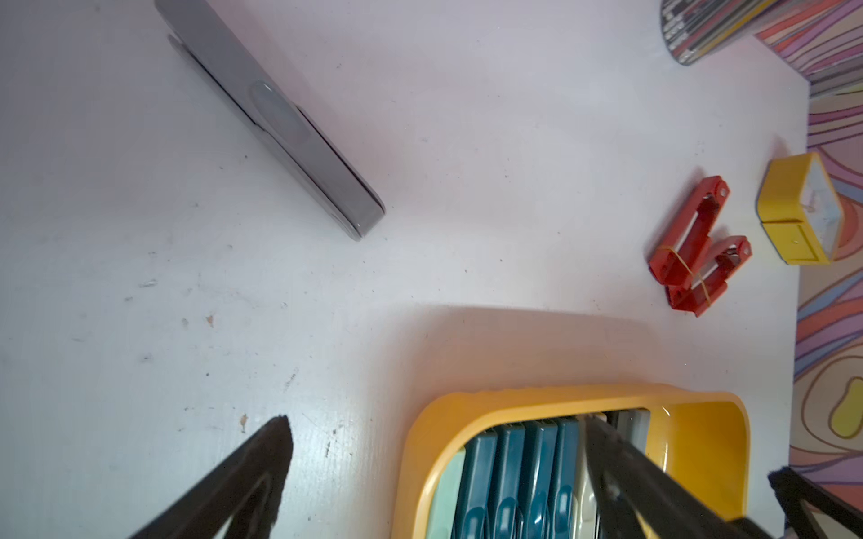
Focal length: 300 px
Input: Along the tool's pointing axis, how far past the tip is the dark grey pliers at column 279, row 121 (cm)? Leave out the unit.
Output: 11.6
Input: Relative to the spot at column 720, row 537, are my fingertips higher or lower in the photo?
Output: higher
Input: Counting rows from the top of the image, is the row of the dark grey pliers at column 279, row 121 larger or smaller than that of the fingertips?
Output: smaller
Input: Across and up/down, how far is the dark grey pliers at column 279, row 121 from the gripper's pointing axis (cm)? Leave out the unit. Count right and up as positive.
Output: (-8.3, 7.9)
